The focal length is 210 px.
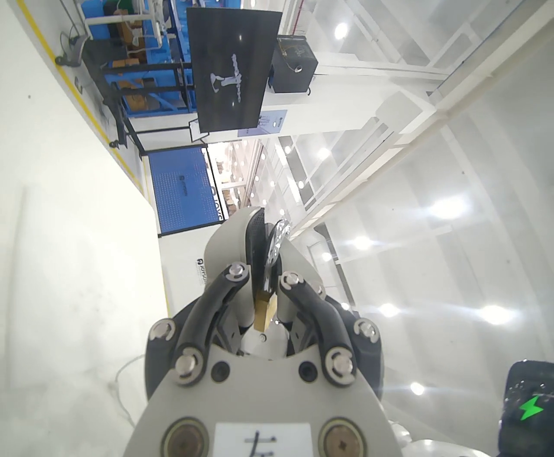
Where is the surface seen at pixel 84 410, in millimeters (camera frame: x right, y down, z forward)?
(-219, 215, 218)

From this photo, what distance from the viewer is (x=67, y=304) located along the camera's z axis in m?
0.23

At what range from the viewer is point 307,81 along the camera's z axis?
127.45 inches

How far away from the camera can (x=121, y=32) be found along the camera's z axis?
6.843ft

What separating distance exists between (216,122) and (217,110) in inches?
7.41

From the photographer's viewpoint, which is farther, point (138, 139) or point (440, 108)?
point (440, 108)

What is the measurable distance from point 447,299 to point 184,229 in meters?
6.78

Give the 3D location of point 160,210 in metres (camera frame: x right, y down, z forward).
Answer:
(-1.752, -0.296, 3.299)

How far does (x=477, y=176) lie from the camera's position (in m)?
4.48

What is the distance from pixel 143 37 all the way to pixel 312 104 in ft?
8.40

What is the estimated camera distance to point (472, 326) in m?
4.90

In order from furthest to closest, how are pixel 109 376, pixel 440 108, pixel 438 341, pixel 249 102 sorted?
pixel 438 341 → pixel 440 108 → pixel 249 102 → pixel 109 376

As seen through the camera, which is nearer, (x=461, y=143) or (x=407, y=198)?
(x=461, y=143)

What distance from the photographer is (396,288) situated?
6449mm

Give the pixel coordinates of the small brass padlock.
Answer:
[262, 312]

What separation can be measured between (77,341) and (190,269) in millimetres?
3201

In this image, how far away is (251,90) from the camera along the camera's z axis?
235.7 cm

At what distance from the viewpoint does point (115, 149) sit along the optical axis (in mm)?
2397
